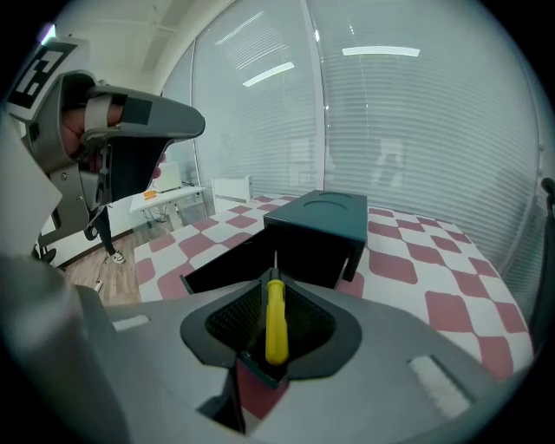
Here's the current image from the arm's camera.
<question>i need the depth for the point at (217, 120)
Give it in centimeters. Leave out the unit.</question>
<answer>69.7</answer>
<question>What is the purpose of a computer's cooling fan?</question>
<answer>A cooling fan moves heat away from a computer's components so that they do not overheat.</answer>
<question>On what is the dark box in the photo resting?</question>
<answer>The dark box is resting on the table with the patterned covering.</answer>
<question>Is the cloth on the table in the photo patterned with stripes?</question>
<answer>No, it is checkered.</answer>
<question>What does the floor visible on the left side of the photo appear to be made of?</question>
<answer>Wood or wood-look planks.</answer>
